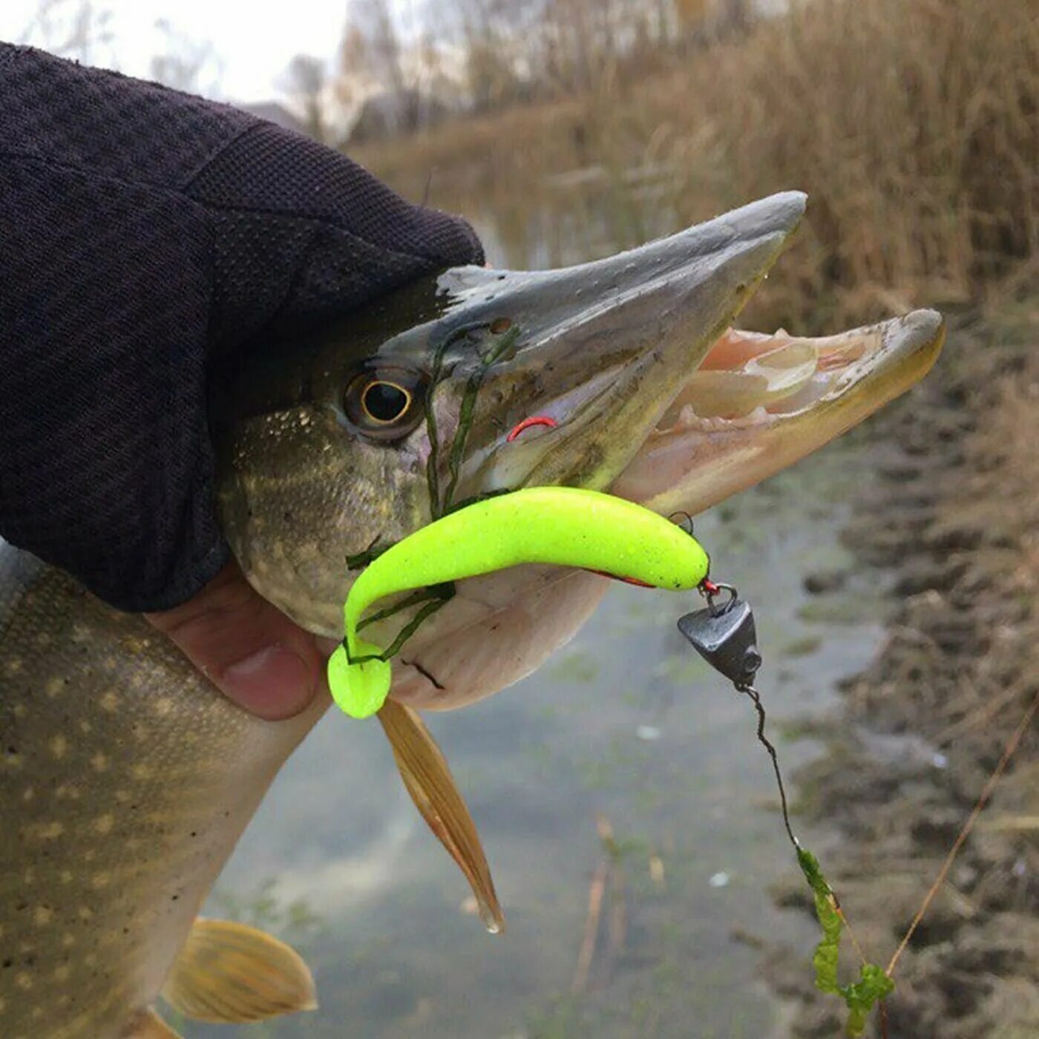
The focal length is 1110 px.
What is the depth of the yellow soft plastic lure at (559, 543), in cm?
20.2
